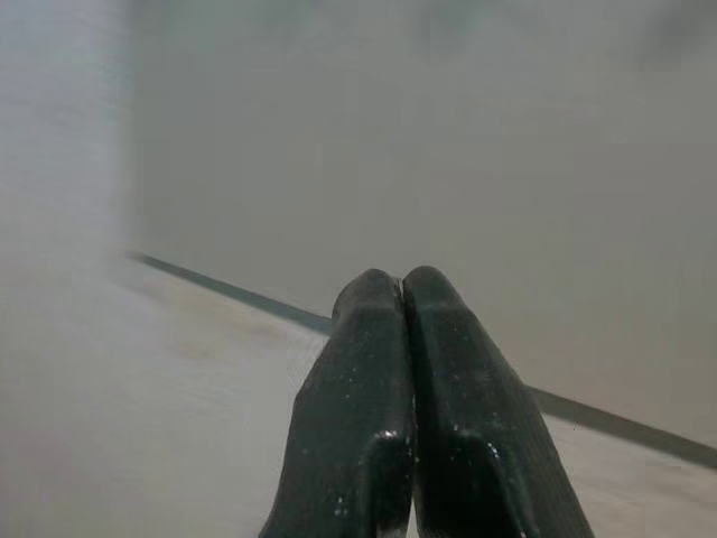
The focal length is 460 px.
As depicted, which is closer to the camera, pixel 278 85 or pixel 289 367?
pixel 278 85

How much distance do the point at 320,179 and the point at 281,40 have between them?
0.057m

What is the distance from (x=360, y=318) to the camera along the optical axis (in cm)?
7.4

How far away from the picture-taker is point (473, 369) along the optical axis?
6.4 centimetres

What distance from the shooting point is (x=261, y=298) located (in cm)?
23.0

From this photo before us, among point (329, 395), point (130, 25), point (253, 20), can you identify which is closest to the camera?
point (329, 395)

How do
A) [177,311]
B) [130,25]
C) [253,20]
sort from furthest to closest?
[177,311] → [130,25] → [253,20]

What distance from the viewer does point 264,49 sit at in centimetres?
19.0

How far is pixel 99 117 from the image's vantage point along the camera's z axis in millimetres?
252

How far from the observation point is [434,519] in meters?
0.063

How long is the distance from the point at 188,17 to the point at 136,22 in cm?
3.5

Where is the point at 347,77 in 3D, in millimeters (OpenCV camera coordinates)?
(-4, -70, 174)

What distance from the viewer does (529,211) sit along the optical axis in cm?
15.5

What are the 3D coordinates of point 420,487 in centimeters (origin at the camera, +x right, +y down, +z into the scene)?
(0.9, 3.1, 6.4)

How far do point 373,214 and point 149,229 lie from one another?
0.467 feet

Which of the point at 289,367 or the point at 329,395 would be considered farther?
the point at 289,367

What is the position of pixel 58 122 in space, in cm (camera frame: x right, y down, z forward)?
(-17.7, -8.3, 27.1)

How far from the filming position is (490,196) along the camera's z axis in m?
0.160

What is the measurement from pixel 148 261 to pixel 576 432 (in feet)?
0.763

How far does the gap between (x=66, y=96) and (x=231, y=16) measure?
13.1cm

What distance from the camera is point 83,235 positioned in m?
0.290

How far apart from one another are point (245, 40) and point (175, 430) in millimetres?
239
